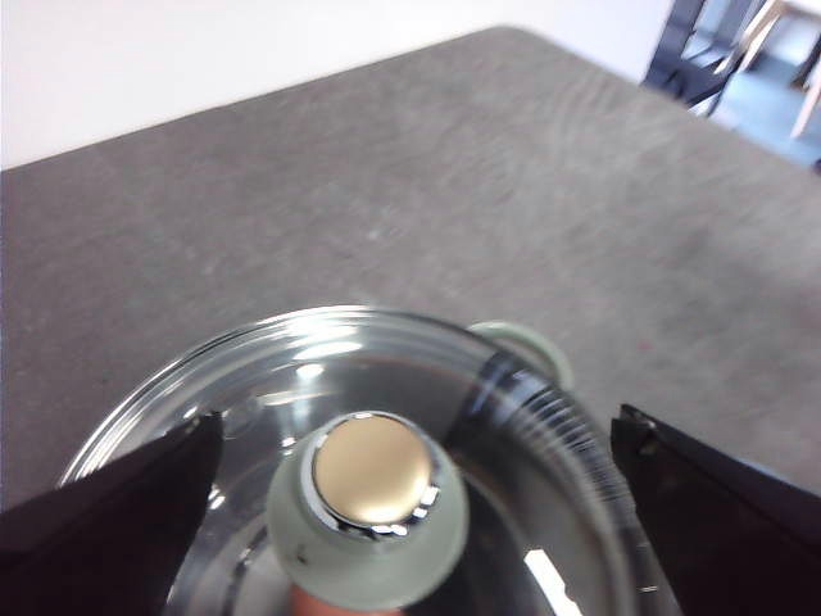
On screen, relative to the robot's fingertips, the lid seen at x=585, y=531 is lower.
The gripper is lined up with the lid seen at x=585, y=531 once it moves 8.0 cm right and 12.8 cm down.
